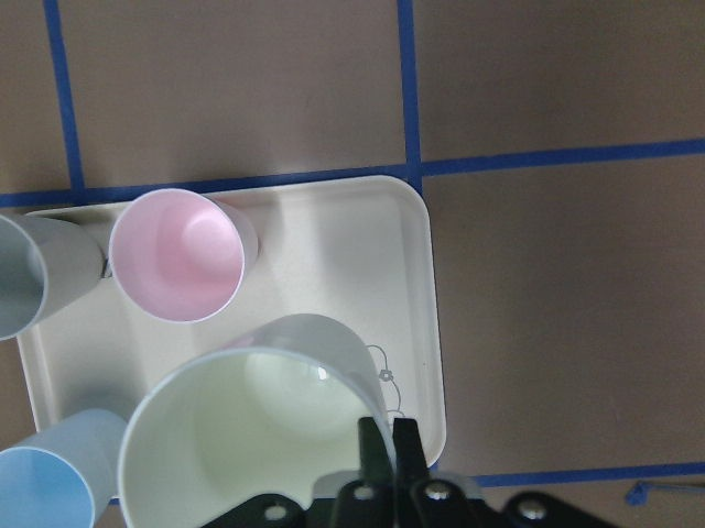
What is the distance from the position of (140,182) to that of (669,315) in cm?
39.1

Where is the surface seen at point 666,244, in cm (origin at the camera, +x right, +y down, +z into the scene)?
(22.0, -1.5, 36.0)

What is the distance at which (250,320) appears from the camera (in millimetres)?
376

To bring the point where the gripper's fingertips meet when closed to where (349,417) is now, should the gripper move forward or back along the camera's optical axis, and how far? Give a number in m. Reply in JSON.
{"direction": "forward", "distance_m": 0.047}

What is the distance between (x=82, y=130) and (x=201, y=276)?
13.5 centimetres

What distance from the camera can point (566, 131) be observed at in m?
0.351

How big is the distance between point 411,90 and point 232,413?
9.77 inches

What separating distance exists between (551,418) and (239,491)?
0.275m

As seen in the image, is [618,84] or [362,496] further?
[618,84]

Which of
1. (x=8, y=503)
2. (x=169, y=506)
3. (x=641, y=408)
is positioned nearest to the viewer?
(x=169, y=506)

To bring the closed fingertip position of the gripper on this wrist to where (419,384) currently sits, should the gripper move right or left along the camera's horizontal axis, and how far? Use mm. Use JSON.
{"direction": "right", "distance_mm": 35}

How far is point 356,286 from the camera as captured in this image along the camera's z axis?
370 millimetres

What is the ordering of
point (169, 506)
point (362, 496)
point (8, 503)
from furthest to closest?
point (8, 503) > point (169, 506) > point (362, 496)

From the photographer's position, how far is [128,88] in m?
0.355

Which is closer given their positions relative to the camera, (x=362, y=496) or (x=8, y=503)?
(x=362, y=496)

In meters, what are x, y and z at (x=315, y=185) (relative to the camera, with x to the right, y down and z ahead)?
(-0.028, -0.057, 0.358)

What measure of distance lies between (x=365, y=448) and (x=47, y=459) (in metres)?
0.314

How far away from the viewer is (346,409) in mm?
208

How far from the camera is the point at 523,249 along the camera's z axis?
0.364m

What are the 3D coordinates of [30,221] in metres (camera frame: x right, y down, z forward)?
(-0.203, -0.028, 0.318)

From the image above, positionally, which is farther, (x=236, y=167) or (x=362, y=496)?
(x=236, y=167)

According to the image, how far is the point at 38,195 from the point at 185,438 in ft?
0.926

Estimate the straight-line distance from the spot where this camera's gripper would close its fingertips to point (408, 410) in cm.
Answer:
23.0

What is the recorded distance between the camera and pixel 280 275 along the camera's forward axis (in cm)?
37.1

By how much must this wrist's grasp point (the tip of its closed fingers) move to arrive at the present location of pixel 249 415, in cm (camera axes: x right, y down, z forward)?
(-5.5, 0.3, 4.5)

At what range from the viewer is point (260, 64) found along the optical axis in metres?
0.350

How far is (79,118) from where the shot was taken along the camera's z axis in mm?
359
